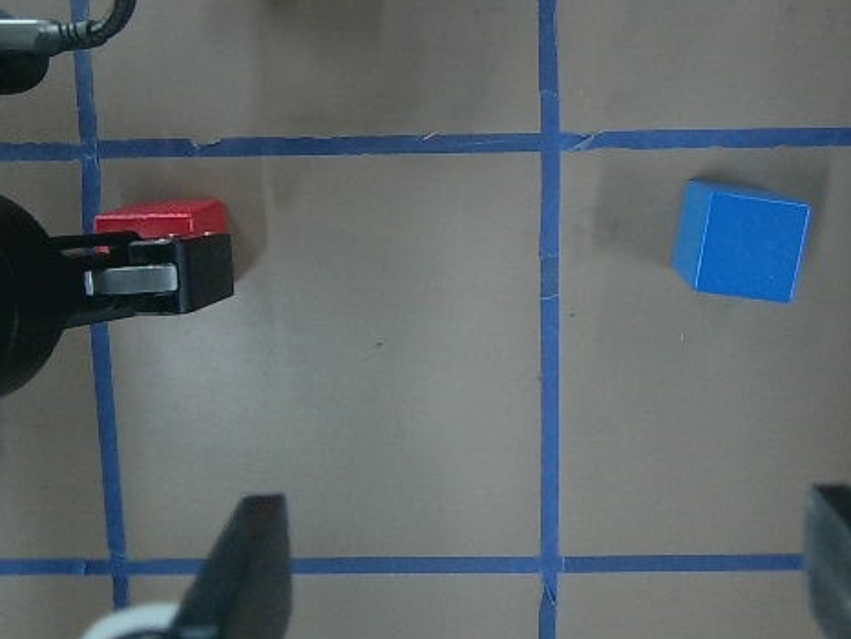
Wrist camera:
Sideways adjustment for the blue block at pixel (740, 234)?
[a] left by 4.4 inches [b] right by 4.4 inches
[b]

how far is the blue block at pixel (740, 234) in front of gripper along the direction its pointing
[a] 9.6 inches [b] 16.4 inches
[a]

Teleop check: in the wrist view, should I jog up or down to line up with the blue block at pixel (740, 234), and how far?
Up by 0.6 inches.

